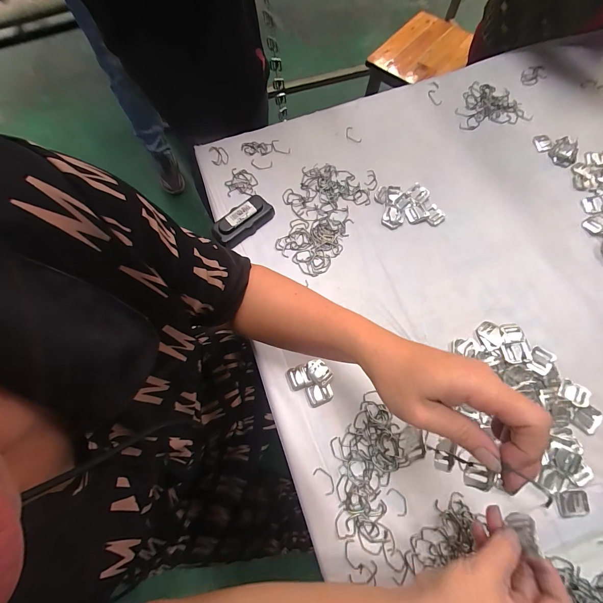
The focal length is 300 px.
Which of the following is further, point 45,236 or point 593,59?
point 593,59

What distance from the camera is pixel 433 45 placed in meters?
0.950

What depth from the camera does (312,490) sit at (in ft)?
1.250

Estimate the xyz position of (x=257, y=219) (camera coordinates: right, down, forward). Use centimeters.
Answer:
(-7.3, -13.5, 49.3)

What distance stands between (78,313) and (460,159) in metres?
0.634

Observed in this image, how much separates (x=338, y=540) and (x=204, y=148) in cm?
65.9

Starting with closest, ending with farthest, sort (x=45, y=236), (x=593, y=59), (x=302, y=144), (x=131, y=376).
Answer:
1. (x=45, y=236)
2. (x=131, y=376)
3. (x=302, y=144)
4. (x=593, y=59)

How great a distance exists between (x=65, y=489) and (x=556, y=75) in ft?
3.368

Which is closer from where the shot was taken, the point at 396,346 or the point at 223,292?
the point at 396,346

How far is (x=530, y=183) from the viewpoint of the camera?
541 mm

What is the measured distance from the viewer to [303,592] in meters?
0.267

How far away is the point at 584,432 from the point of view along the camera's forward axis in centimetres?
39.4

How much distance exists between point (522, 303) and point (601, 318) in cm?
11.3

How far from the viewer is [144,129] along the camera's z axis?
1372mm

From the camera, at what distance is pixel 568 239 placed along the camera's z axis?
0.496 metres

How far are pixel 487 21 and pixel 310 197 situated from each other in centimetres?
68.6

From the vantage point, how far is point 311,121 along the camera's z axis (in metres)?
0.590

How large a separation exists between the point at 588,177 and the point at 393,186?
0.356 metres

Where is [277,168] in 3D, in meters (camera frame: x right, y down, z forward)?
(-0.044, -0.247, 0.555)

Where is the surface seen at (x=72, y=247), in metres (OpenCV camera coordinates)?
(-0.137, -0.032, 0.179)

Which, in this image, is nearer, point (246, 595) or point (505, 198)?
point (246, 595)

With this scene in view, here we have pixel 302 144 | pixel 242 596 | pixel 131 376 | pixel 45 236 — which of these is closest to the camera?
pixel 45 236

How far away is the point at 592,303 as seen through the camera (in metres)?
0.453
